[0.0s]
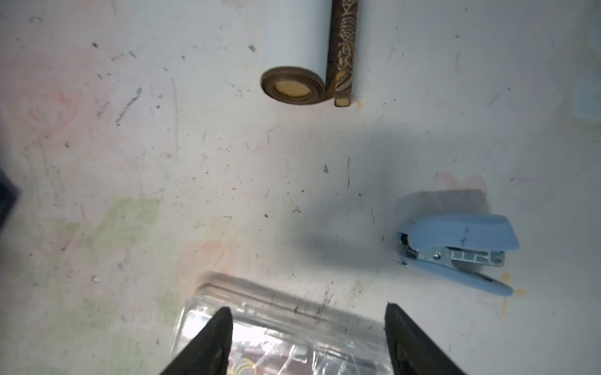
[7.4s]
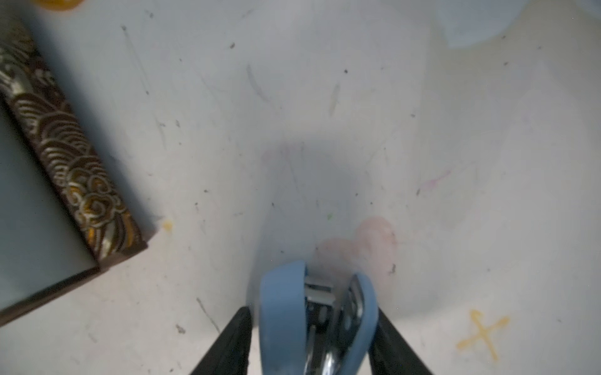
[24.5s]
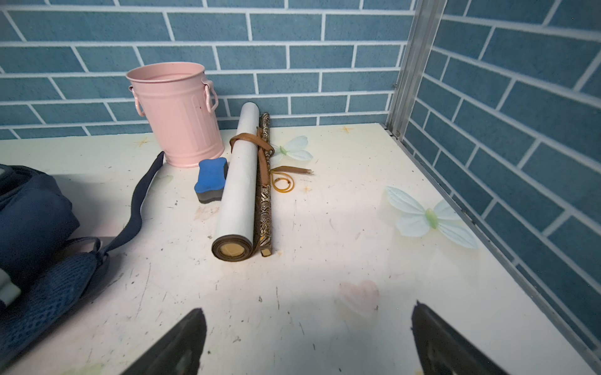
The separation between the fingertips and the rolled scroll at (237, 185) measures 7 inches.
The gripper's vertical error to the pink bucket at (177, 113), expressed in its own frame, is 2 inches up.
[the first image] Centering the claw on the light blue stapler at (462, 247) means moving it 3 inches to the right and 0 inches up.
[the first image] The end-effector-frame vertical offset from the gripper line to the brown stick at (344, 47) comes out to 4 inches up.
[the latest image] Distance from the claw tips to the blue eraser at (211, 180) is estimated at 9 inches.
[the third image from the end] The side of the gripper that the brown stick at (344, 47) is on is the right.
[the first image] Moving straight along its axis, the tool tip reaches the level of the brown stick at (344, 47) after 3 inches.
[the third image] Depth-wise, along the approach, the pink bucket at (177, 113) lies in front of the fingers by 9 inches.
